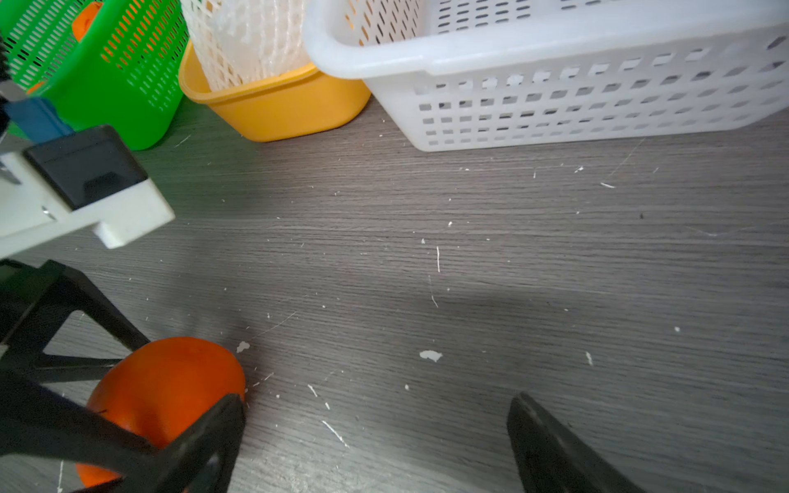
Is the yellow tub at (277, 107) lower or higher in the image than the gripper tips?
In the image, the yellow tub at (277, 107) appears higher than the gripper tips.
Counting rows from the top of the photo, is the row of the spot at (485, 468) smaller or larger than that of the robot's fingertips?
The row number is larger for the spot at (485, 468).
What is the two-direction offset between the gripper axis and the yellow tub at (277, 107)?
To center the yellow tub at (277, 107) on the tool axis, the gripper moves 8.1 centimeters left and 8.4 centimeters up.
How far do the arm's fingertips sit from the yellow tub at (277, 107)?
Straight-line range from the fingertips to the yellow tub: 20.9 centimeters.
